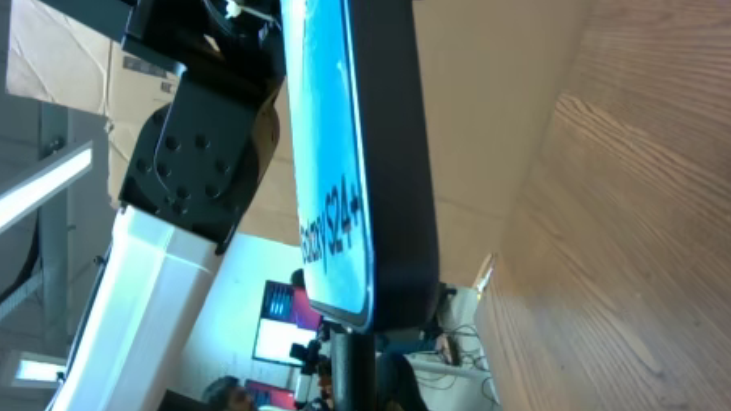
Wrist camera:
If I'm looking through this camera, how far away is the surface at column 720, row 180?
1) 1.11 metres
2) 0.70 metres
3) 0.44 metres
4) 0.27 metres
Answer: 3) 0.44 metres
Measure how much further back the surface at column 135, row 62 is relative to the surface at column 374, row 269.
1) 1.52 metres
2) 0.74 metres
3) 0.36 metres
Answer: 2) 0.74 metres
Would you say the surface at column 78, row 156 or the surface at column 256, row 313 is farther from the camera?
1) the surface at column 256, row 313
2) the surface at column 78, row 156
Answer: 1) the surface at column 256, row 313
